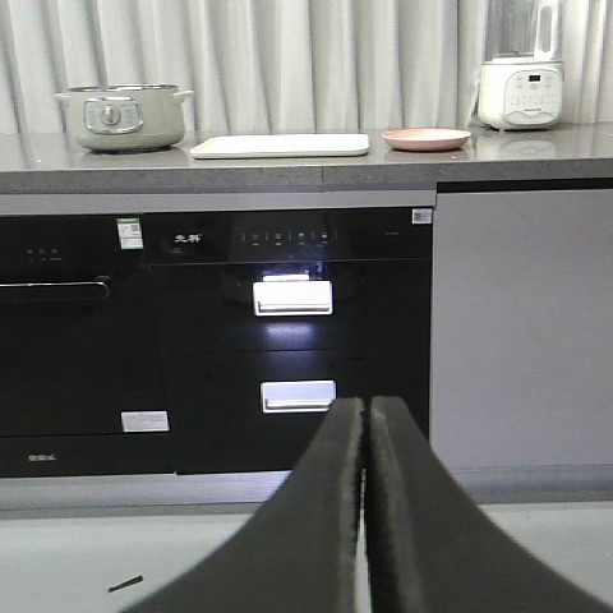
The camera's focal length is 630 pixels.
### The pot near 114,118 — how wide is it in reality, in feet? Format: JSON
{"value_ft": 0.5}

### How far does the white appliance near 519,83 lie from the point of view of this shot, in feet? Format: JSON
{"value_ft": 5.2}

